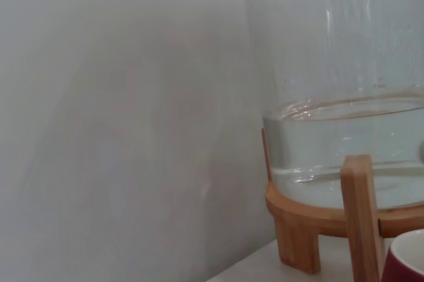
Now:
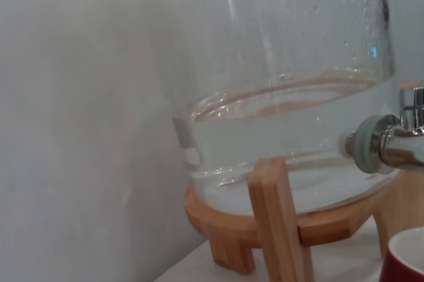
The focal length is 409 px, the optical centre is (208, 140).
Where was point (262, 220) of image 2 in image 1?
[350, 207]
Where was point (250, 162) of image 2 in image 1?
[335, 160]
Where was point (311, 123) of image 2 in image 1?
[395, 128]
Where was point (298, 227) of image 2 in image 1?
[378, 219]
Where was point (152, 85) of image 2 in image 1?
[233, 93]
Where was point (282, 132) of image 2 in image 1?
[368, 134]
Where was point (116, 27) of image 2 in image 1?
[209, 40]
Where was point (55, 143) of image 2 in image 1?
[153, 137]
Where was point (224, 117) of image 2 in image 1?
[314, 119]
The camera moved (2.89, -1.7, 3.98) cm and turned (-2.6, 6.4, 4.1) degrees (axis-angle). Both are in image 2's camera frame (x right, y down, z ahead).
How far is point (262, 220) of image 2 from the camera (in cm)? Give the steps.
Same point in image 1: (350, 207)
Lens distortion: small
Corrected for the turn = (350, 207) rotated by (2.6, -6.4, -4.1) degrees = (303, 178)
Shift in y = 178 - 220 = -42 px
Pixels from centre = 178 - 140 = 38 px
Depth = (focal length × move down - pixels from centre × move ahead) / shift = (409 × (-1.7) - 38 × 3.98) / (-42) = (-695.3 - 151.24) / (-42) = -846.54 / (-42) = 20.2 cm
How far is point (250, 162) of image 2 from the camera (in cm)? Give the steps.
Same point in image 1: (335, 160)
Lens distortion: small
Corrected for the turn = (335, 160) rotated by (2.6, -6.4, -4.1) degrees = (287, 134)
Shift in x = 287 - 250 = 37 px
Pixels from centre = 287 - 208 = 79 px
Depth = (focal length × move right - pixels from centre × move ahead) / shift = (409 × 2.89 - 79 × 3.98) / 37 = (1182.01 - 314.42) / 37 = 867.59 / 37 = 23.4 cm
